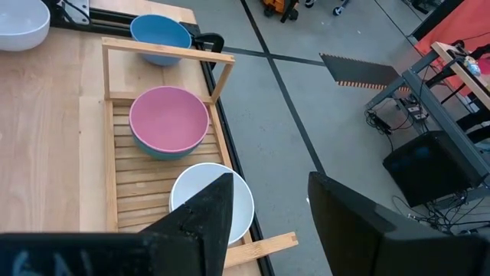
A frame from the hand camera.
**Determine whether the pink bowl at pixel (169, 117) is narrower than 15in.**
Yep

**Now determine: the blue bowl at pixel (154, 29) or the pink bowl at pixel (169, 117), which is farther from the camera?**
blue bowl

